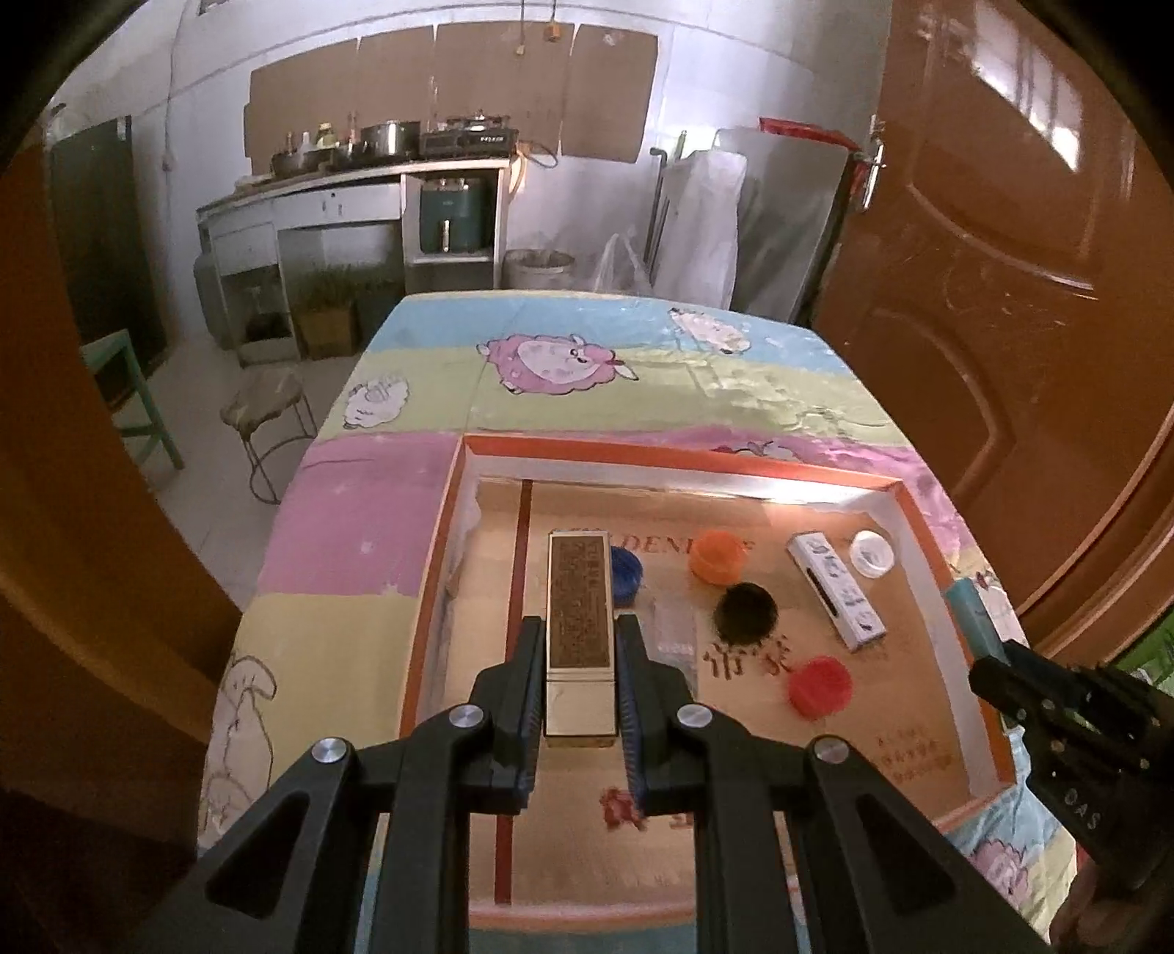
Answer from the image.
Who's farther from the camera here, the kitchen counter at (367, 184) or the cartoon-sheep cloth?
kitchen counter
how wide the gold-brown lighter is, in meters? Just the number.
0.017
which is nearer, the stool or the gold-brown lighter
gold-brown lighter
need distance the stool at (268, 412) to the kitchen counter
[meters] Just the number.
0.845
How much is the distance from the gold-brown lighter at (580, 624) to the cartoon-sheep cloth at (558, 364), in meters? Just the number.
0.298
